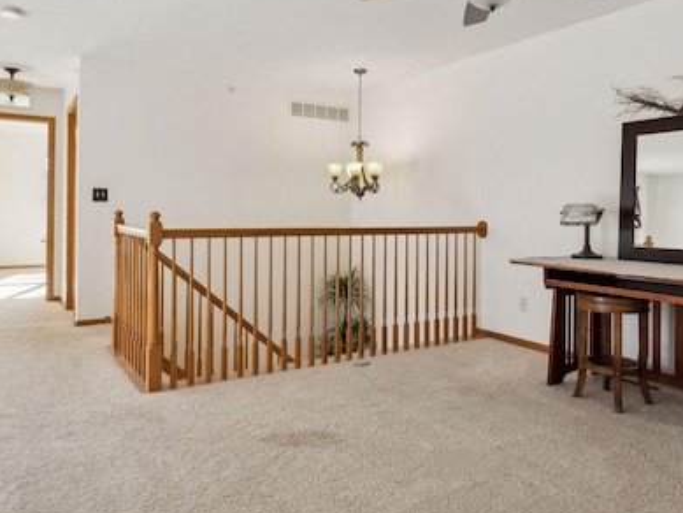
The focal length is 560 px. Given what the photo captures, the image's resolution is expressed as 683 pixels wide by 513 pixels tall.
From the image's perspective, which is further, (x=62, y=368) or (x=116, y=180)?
(x=116, y=180)

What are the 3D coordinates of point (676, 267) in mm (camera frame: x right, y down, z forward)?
(1923, 57, 3228)

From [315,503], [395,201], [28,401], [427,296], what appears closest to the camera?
[315,503]

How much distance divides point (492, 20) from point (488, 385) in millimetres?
2496

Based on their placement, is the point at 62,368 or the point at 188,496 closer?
the point at 188,496

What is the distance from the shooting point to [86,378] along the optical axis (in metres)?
3.59

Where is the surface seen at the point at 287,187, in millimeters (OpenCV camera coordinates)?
(-603, -778, 6094)

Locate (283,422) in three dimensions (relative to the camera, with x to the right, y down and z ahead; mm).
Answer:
(-296, 835, 2907)

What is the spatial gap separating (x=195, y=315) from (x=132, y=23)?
2.81 meters

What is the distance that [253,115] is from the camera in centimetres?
583

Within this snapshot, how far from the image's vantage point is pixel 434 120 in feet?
17.3

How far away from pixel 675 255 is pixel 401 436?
2.10m

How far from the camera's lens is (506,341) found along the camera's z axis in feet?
15.3

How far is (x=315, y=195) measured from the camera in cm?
630

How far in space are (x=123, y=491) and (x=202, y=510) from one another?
358 millimetres

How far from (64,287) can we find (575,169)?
5200 millimetres

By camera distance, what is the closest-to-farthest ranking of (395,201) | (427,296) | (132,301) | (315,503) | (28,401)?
1. (315,503)
2. (28,401)
3. (132,301)
4. (427,296)
5. (395,201)

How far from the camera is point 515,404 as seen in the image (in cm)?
320

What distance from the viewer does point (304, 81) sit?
5661 mm

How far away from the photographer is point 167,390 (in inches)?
132

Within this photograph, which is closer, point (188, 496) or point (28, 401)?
point (188, 496)

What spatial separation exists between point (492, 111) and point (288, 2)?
204 centimetres

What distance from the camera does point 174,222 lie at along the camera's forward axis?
5.46m
